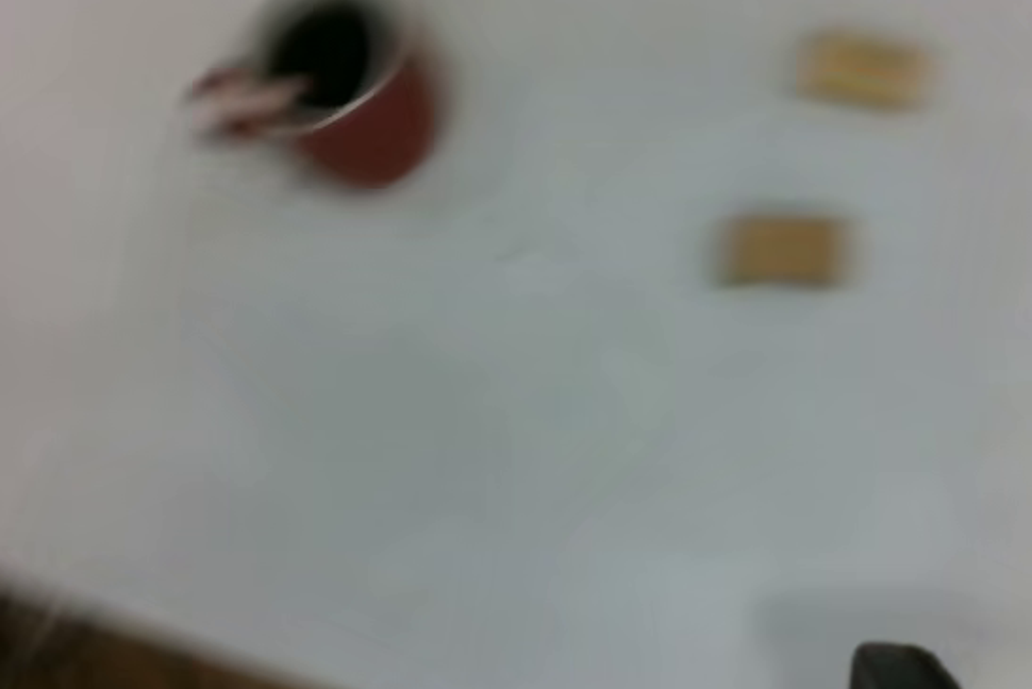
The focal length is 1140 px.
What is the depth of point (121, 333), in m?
0.673
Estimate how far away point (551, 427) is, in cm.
63.0
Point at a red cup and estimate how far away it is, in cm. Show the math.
Location: (368, 136)
Opposite edges: (253, 42), (438, 120)
Apparent size = √((438 - 253)² + (120 - 42)²) = 201 px
True size ≈ 11.0 cm
Distance = focal length × true size / apparent size = 1140 × 11.0 / 201 = 62.4 cm
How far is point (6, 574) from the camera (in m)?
0.654
